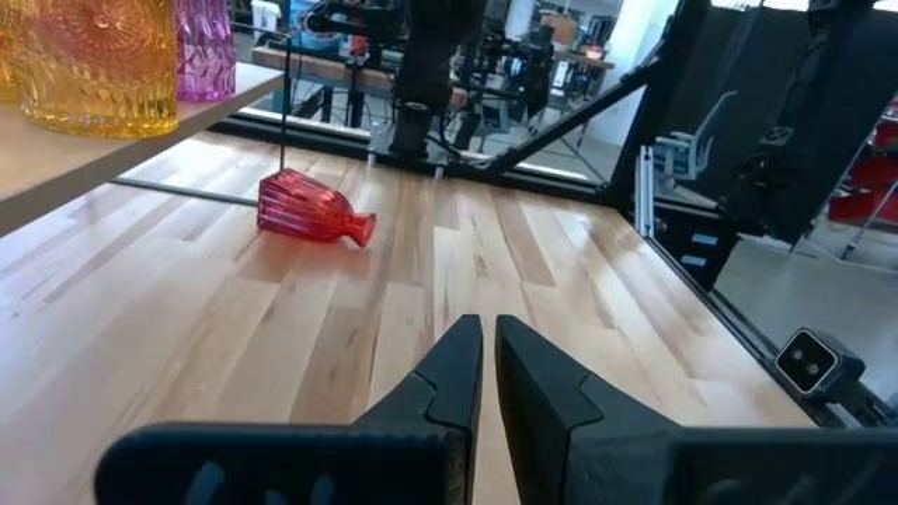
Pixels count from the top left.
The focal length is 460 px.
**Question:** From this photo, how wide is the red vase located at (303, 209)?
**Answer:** 5.8 cm

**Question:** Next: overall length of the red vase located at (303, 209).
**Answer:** 11.5 cm

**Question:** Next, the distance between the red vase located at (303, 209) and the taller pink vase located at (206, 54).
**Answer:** 18.3 cm

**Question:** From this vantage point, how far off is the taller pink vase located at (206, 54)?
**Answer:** 28.2 cm

